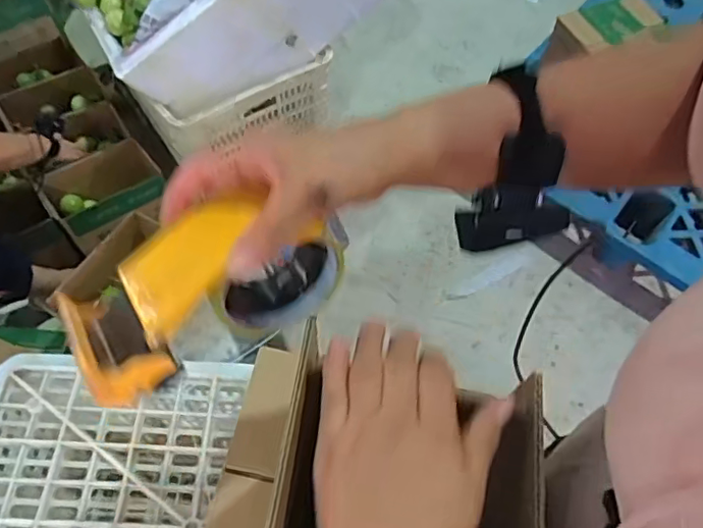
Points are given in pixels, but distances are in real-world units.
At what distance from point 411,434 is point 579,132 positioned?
0.195m

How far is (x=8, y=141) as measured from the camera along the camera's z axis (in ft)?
3.826

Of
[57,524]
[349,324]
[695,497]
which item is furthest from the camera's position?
[349,324]

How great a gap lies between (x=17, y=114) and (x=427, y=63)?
1.216 metres

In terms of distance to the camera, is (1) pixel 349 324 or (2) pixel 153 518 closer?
(2) pixel 153 518

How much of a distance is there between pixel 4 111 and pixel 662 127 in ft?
5.082

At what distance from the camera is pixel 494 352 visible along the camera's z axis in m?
1.315

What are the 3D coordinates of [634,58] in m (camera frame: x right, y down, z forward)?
(0.161, -0.117, 0.328)

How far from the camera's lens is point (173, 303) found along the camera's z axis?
1.047 ft

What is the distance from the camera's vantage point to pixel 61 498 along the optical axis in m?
0.622

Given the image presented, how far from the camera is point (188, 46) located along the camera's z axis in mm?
1168

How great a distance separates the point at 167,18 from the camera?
1127mm

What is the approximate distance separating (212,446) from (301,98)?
37.71 inches

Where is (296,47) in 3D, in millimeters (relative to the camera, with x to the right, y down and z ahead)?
(-124, -491, 1309)

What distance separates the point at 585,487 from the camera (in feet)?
1.023

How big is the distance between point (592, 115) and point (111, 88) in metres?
1.615

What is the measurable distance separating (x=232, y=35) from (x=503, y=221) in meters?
1.008

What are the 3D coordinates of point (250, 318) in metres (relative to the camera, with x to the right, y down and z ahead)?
(-0.067, 0.036, 0.384)

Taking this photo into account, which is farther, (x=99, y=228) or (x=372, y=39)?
(x=372, y=39)

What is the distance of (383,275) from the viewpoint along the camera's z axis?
143.3cm

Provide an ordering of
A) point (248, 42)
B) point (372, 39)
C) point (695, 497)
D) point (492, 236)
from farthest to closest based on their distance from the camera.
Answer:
point (372, 39) > point (248, 42) > point (492, 236) > point (695, 497)

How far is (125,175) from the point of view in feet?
4.446

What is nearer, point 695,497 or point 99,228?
point 695,497
